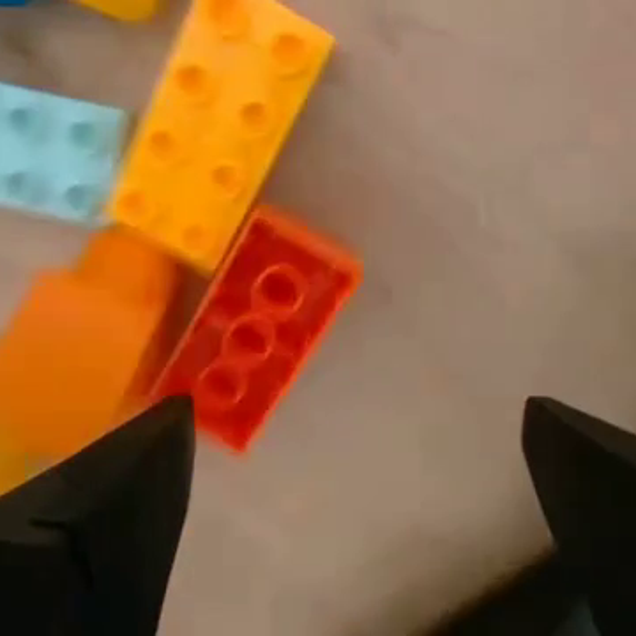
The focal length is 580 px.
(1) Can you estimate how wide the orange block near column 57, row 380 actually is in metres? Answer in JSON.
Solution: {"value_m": 0.033}
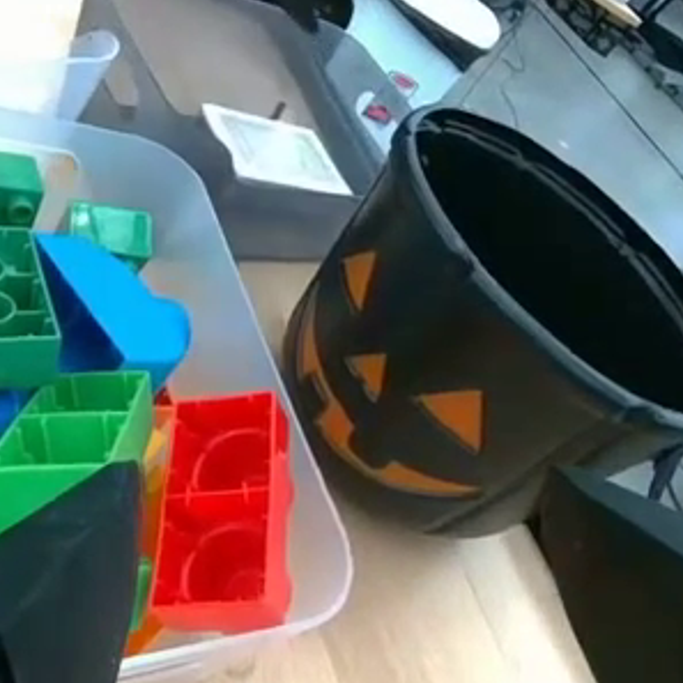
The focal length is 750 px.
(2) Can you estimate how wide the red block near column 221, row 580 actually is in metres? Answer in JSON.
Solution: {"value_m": 0.033}
